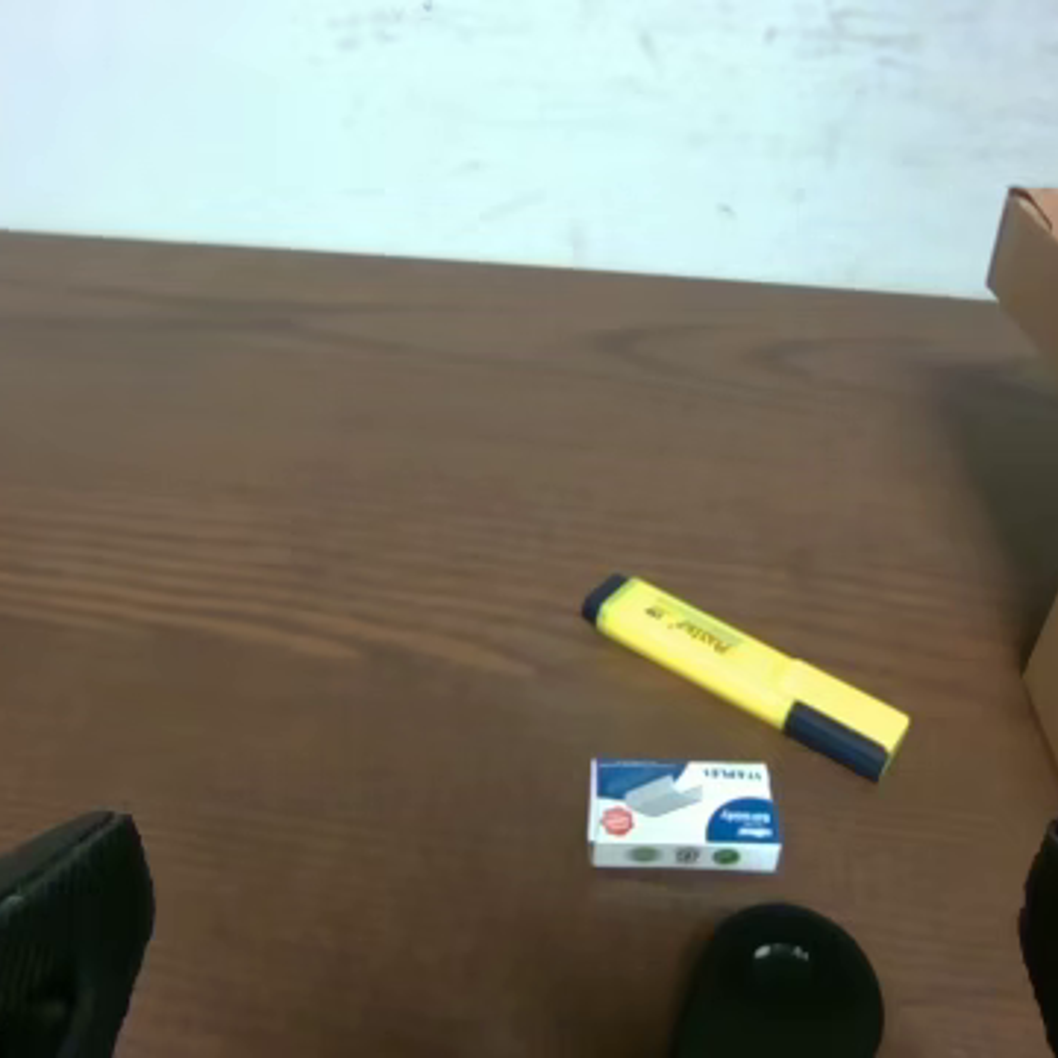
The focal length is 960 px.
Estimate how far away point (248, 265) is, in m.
0.600
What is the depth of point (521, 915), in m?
0.259
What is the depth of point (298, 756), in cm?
29.9
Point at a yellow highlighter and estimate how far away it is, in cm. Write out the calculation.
Position in the image: (797, 700)
Opposite edges: (598, 591), (895, 751)
Size in pixels = √((895 - 598)² + (751 - 591)²) = 337 px
True size ≈ 11.3 cm
Distance = focal length × true size / size in pixels = 960 × 11.3 / 337 = 32.2 cm
